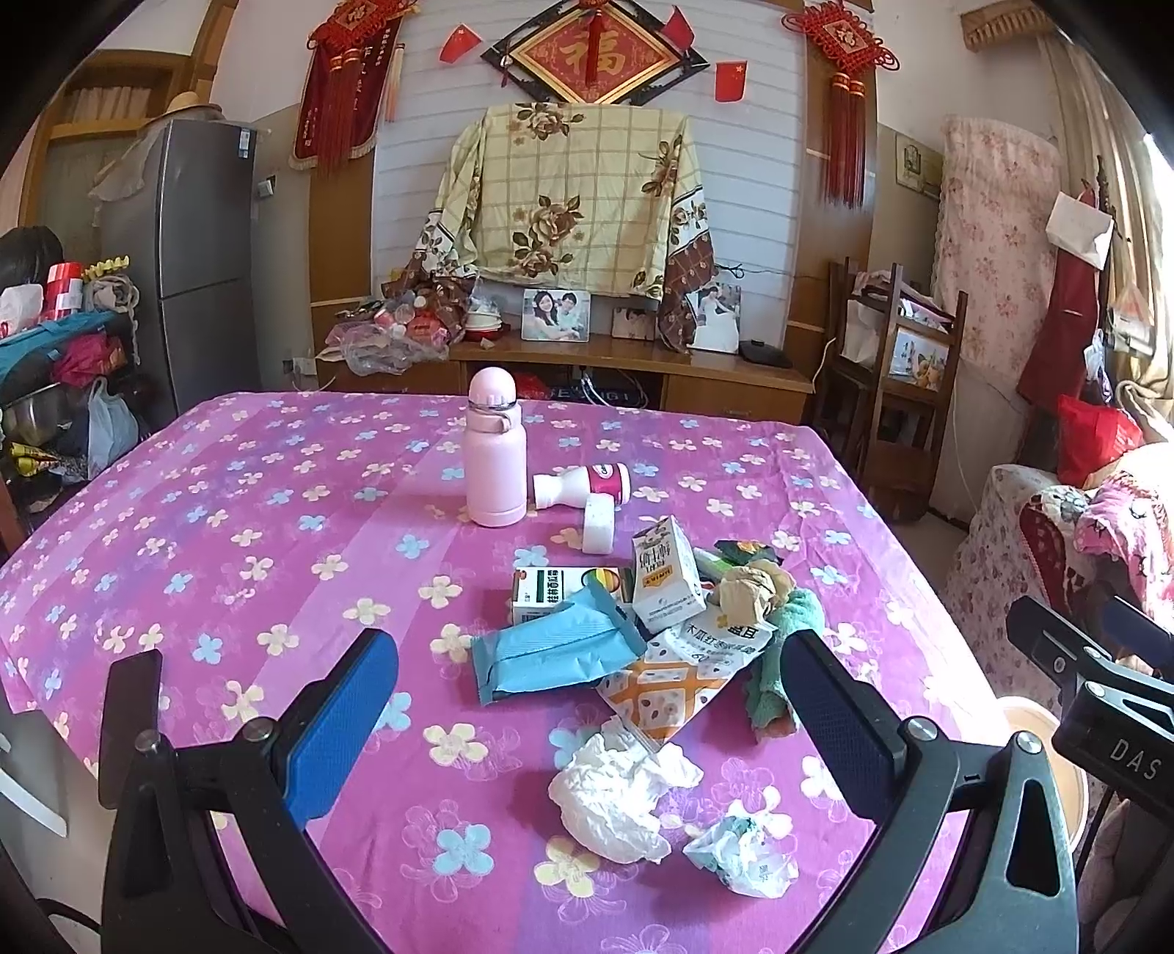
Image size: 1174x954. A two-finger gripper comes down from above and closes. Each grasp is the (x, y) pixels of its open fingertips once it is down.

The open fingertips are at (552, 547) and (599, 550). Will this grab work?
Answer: No

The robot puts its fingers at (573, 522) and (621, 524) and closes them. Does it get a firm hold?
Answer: Yes

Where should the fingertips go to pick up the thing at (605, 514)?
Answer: [[575, 530], [619, 532]]

